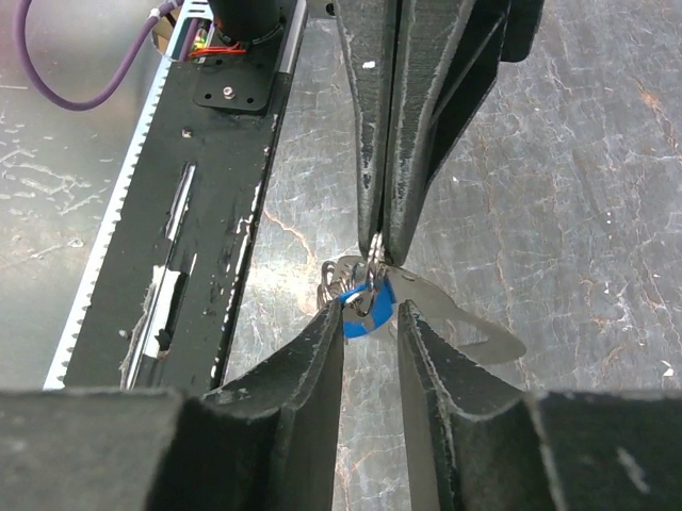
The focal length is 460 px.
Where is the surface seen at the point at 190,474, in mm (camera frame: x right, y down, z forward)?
(-11, 16, 34)

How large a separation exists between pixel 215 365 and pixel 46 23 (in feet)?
1.318

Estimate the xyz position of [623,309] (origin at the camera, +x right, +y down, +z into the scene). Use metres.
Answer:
(0.220, 0.042, 0.340)

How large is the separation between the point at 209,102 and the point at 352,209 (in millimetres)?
169

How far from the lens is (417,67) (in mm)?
108

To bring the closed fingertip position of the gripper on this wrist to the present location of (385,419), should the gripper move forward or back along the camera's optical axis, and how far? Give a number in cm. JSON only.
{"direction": "forward", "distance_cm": 18.3}

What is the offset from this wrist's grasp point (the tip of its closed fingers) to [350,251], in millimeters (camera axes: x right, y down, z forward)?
(-1, -20, 228)

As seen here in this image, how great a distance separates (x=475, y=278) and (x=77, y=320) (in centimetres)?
31.8

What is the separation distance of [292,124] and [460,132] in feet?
0.982

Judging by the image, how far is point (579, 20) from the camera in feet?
1.430

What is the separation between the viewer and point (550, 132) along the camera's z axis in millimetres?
397

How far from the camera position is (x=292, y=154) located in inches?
16.28

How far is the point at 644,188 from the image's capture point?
0.371 m

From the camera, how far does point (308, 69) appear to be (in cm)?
44.4

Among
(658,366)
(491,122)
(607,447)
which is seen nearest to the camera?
(607,447)

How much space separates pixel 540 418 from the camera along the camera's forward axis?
3.1 centimetres

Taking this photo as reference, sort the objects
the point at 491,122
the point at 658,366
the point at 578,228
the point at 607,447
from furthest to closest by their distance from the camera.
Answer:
the point at 491,122
the point at 578,228
the point at 658,366
the point at 607,447

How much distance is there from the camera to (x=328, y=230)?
1.267 feet

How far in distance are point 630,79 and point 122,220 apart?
0.474m

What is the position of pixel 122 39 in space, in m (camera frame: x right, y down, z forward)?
(-0.217, -0.216, 0.475)

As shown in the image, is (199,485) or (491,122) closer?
(199,485)

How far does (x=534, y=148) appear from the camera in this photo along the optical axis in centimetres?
39.3

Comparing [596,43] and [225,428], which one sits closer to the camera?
[225,428]

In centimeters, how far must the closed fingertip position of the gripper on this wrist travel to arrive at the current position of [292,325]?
22.2

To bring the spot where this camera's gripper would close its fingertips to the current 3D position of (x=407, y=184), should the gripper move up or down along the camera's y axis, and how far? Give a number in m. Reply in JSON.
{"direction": "up", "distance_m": 0.036}

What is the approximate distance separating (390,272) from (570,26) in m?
0.430

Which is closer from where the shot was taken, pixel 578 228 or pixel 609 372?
pixel 609 372
